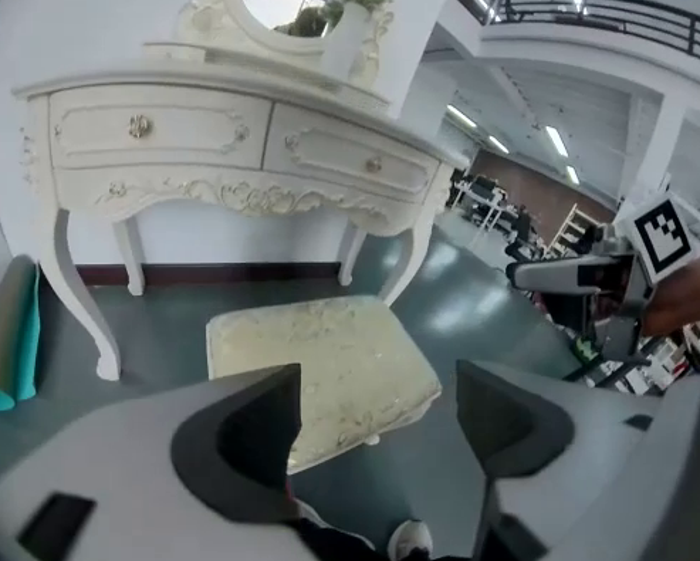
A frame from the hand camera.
Query: Depth of the spot at column 477, row 432 from the viewer in cm? Roughly is fine. Spell it out.
Result: Six centimetres.
Query: the spot at column 507, row 137 further from lens than the spot at column 321, row 198
Result: Yes.
Query: I'd like the distance from the camera to the spot at column 456, row 88. (in cm) Roughly is fine. Spell it out.
Result: Two hundred eighty centimetres.
Query: Who's closer to the camera, the spot at column 486, row 110 or the spot at column 213, row 303?
Result: The spot at column 213, row 303.
